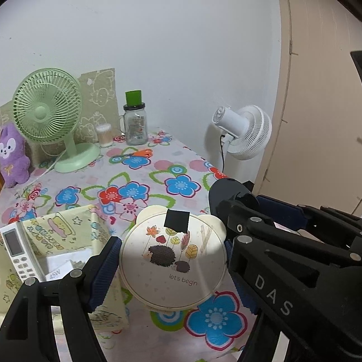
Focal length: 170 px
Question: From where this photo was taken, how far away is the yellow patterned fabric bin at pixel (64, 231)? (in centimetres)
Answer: 20.3 cm.

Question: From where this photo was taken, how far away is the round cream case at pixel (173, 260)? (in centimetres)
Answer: 10.3 cm.

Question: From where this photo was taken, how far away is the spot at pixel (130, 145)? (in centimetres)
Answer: 57.4 cm.

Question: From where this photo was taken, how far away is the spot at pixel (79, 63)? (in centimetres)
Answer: 41.1 cm.

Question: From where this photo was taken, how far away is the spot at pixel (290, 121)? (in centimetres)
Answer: 95.1 cm.

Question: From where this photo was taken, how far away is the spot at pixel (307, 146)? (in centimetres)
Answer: 88.6 cm.

